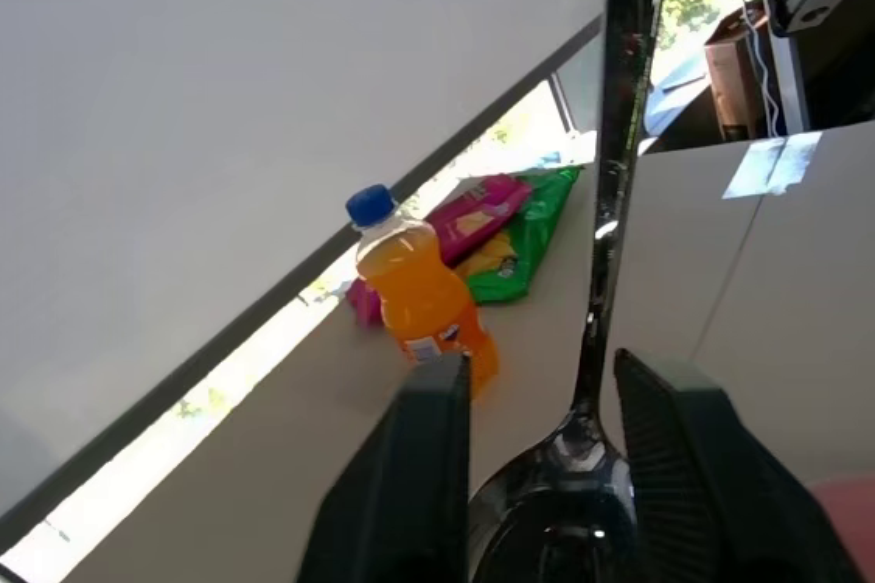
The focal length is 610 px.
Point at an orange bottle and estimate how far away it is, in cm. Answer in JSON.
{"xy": [428, 308], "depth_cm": 40.3}
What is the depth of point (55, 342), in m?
0.579
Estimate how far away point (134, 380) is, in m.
0.629
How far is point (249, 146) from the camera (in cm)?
70.2
